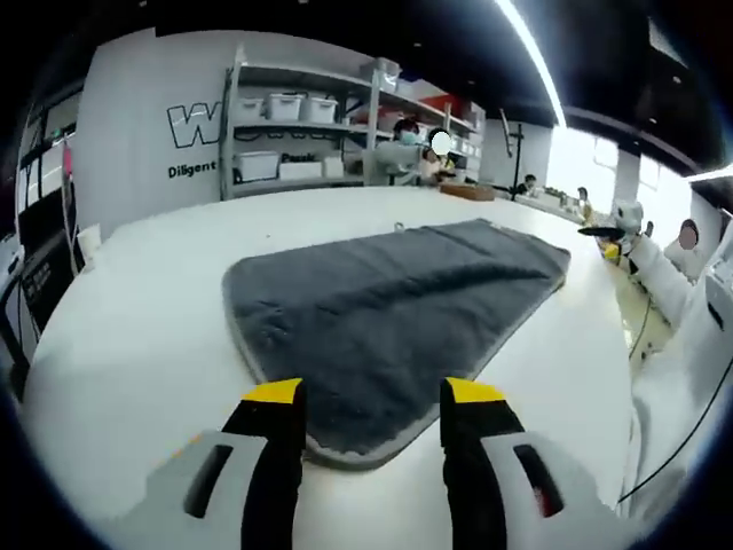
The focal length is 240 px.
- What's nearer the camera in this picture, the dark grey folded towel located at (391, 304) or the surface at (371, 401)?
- The surface at (371, 401)
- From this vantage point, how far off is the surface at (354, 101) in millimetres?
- Approximately 2619 mm
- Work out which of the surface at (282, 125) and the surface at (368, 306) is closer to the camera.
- The surface at (368, 306)
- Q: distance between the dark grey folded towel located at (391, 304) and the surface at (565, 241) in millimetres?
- Approximately 812 mm
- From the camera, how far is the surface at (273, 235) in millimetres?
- Approximately 444 mm
